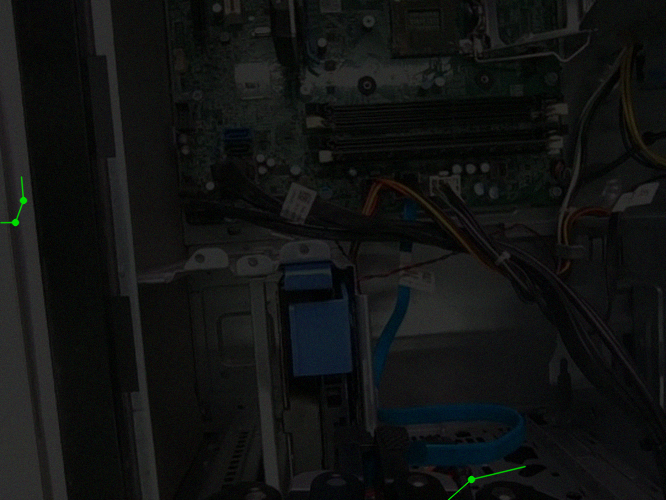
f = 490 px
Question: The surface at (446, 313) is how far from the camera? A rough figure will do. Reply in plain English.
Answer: Maybe 13 inches.

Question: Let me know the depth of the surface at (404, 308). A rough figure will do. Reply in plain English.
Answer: Close to 10 inches.

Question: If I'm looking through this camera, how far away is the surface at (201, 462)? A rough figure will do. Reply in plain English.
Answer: Around 11 inches.

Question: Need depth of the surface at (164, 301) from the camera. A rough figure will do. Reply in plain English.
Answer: The camera is 10 inches from the surface at (164, 301).

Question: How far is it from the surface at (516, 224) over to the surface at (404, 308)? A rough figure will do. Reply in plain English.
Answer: Looks like 4 inches.

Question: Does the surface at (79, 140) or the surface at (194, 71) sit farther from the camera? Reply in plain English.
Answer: The surface at (194, 71) is further away.

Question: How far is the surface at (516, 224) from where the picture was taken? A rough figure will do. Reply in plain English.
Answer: 13 inches.

